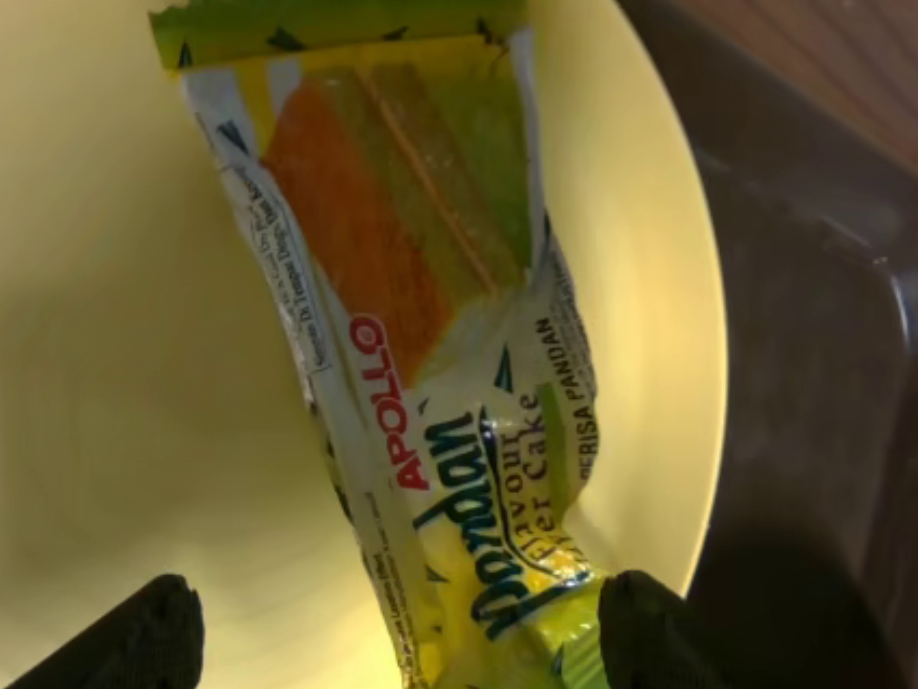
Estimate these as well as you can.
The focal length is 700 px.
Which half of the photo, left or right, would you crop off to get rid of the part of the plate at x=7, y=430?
left
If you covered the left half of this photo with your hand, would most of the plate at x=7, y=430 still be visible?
no
